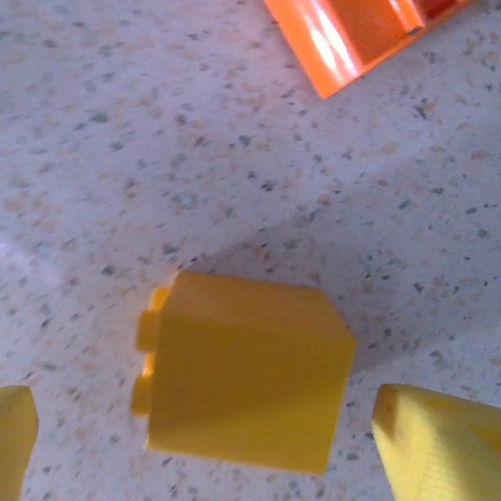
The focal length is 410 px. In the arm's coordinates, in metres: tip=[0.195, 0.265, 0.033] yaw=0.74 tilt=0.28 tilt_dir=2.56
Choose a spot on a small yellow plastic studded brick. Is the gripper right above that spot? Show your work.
Small yellow plastic studded brick: at (243, 371)
Where the gripper would land: (203, 406)
Offset right in the picture ≈ 0.009 m
Offset up in the picture ≈ 0.014 m
Picture right, in the arm's axes = (cos(yaw), sin(yaw)) = (cos(0.74), sin(0.74)) = (0.738, 0.674)
Picture up, in the arm's axes = (-sin(yaw), cos(yaw)) = (-0.674, 0.738)
Move = offset right × picture right + offset up × picture up = 0.009 × (0.738, 0.674) + 0.014 × (-0.674, 0.738) = (-0.003, 0.016) m
Goal = tip + move = (0.195, 0.265) + (-0.003, 0.016) = (0.192, 0.281) m
Length of the move = √((-0.003)² + 0.016²) = 0.016 m
Lined up (within 0.02 m)? 0.016 < 0.02, so yes
